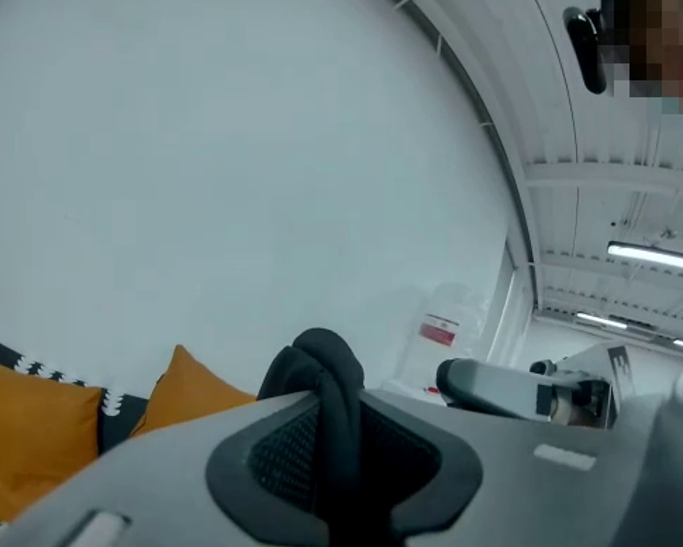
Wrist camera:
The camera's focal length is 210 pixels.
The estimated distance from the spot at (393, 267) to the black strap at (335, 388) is 82.7 cm.
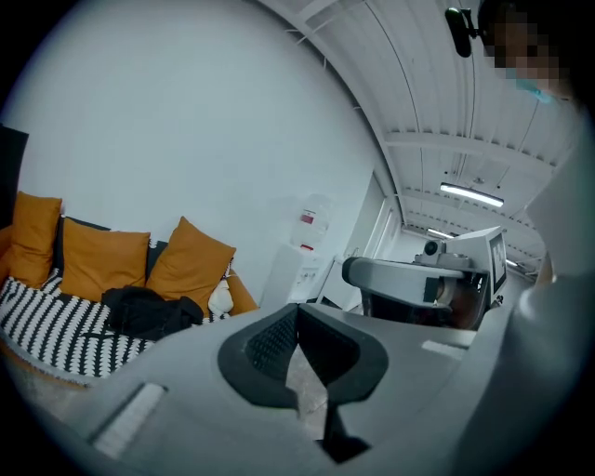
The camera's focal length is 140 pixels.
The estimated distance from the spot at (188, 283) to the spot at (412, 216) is 613.7 cm.
